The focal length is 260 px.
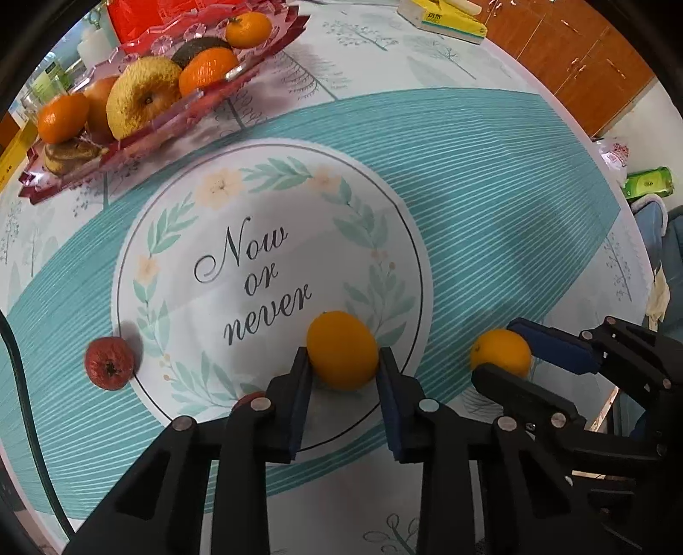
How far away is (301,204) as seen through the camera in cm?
15.0

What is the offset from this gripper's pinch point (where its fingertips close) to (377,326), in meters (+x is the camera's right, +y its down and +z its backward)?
(0.021, -0.015, -0.008)

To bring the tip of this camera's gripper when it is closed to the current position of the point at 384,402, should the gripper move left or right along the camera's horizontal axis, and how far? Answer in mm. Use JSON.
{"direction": "right", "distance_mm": 18}

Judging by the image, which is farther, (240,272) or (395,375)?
(240,272)

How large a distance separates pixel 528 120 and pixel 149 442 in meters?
0.477

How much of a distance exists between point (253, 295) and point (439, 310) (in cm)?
10.4

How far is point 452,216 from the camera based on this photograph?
0.159 metres

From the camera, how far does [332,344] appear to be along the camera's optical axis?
0.106 m

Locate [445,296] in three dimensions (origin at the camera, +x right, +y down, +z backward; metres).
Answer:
(0.062, 0.004, -0.146)

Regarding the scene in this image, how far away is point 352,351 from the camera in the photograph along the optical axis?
106 mm

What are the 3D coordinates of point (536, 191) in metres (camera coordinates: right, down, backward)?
(0.181, -0.091, -0.179)

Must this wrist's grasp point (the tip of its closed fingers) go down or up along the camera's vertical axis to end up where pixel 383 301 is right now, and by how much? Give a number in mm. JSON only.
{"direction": "up", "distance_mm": 28}

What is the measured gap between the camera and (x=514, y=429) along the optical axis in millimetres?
59

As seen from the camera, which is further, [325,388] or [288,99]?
[288,99]

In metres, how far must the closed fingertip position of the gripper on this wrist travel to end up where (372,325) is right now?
0.025

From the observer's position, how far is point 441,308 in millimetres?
144

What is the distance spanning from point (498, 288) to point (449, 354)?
58mm

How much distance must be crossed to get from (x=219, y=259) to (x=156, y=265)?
4.4 cm

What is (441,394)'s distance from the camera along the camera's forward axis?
0.435 feet

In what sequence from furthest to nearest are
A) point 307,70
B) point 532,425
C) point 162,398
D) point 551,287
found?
point 307,70, point 551,287, point 162,398, point 532,425

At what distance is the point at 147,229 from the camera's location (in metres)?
0.137

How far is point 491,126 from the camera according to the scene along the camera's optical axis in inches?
7.57

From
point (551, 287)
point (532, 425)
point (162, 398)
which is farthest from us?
point (551, 287)

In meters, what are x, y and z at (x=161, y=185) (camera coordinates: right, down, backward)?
(-0.128, -0.075, -0.145)

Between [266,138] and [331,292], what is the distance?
4.80 inches

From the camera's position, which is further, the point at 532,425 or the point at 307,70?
the point at 307,70

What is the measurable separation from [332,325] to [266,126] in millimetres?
155
